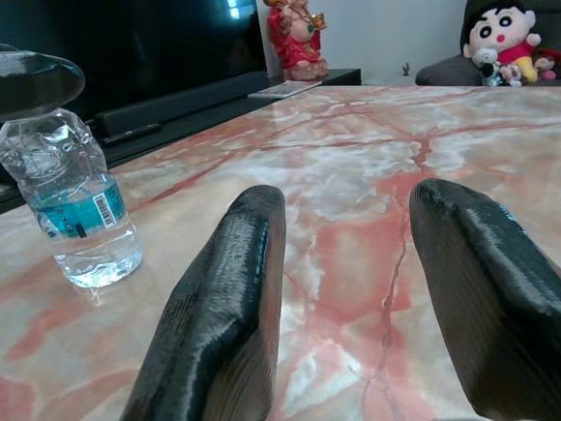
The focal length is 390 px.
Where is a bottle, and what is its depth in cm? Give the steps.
Pixel: (50, 152)
Edges: (29, 117), (120, 279)
Apparent size = sqrt((120 - 29)**2 + (279 - 117)**2) = 186 px
True size ~ 10.9 cm
Depth = focal length * true size / apparent size = 390 * 10.9 / 186 = 22.9 cm
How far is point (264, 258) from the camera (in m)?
0.07
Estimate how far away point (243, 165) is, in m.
0.43
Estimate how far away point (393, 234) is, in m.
0.27
